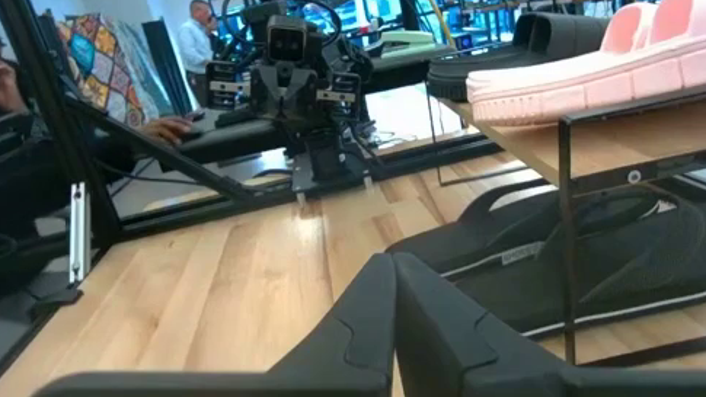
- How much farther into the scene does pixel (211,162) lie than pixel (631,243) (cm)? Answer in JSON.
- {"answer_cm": 63.1}
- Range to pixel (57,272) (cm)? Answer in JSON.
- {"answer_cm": 69.2}
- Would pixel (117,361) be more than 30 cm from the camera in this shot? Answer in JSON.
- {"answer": true}
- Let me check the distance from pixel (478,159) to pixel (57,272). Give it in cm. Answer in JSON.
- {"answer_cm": 66.3}
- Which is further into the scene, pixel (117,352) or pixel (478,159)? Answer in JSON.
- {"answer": "pixel (478,159)"}
